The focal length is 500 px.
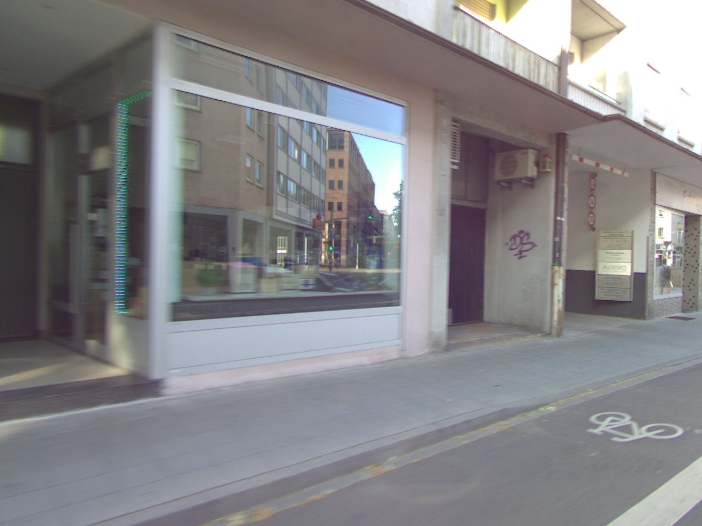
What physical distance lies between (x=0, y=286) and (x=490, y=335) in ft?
23.8

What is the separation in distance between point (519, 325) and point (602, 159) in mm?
4340

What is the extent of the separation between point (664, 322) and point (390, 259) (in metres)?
8.47

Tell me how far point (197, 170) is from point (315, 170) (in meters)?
2.55

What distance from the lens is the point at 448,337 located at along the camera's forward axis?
7.33m

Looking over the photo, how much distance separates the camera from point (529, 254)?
953 cm

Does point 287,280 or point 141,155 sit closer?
point 287,280

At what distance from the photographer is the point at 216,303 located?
5220mm

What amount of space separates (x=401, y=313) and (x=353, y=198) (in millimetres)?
2025

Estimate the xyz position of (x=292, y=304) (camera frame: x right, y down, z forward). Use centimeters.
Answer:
(-65, 45, 575)

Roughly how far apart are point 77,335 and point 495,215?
7.54 m

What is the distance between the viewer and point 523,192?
9644 millimetres

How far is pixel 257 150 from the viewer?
439 inches

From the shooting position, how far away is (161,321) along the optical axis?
4.88 metres

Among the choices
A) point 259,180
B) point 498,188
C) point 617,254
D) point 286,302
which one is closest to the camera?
point 286,302

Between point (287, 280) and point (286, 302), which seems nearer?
point (286, 302)

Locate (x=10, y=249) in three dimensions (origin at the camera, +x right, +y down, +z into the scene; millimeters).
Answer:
(-4537, -176, 7077)

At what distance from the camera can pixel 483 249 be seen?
1010 centimetres

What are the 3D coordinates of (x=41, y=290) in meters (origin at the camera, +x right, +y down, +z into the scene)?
(-4.16, 0.36, 7.11)

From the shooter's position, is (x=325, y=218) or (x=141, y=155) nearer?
(x=325, y=218)

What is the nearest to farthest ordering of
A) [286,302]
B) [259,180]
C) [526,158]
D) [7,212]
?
[286,302] < [7,212] < [526,158] < [259,180]

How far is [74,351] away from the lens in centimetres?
603

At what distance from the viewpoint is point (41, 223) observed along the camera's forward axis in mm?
7123
